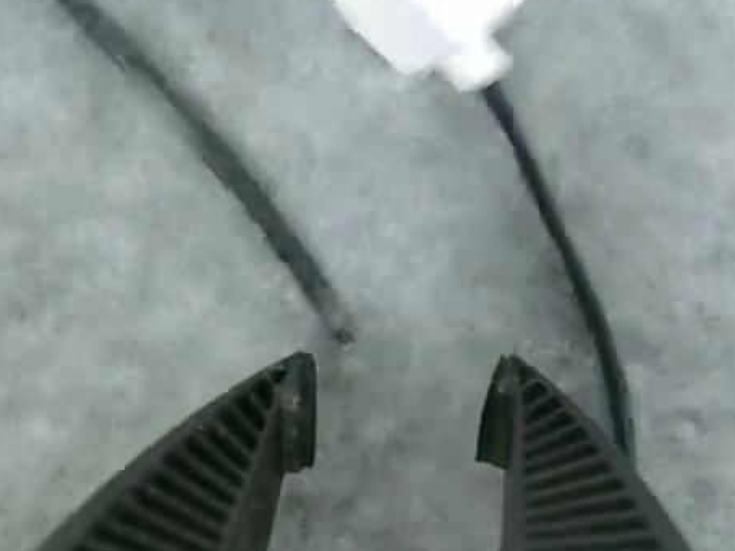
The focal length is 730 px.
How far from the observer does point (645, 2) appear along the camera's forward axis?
0.542 ft

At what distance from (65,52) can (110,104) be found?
0.039 feet

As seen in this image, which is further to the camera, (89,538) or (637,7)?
(637,7)

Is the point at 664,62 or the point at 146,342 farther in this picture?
the point at 664,62

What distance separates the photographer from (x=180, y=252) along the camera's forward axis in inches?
5.35

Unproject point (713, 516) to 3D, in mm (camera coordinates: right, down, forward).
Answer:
(77, 54, 164)

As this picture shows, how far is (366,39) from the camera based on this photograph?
14.3 cm

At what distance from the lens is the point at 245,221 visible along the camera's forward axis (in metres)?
0.14

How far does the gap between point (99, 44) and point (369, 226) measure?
0.06 meters

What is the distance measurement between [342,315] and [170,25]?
0.06 metres

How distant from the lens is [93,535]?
86 mm

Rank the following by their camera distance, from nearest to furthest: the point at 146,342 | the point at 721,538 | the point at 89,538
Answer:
the point at 89,538
the point at 146,342
the point at 721,538

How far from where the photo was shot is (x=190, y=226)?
13.6 centimetres

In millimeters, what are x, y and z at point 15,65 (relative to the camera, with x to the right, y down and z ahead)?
(-62, -37, 130)

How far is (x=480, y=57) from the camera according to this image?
0.418ft

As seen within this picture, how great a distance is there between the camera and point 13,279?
0.13 meters

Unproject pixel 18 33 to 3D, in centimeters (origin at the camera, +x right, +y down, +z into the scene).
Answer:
(-6.2, -4.3, 13.0)

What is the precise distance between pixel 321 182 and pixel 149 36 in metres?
0.04

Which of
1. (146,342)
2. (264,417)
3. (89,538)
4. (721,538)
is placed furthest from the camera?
(721,538)

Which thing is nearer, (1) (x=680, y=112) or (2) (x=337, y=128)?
(2) (x=337, y=128)

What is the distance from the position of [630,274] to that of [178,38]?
10.6cm

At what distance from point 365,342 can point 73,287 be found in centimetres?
5.5

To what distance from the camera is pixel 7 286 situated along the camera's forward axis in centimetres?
12.8
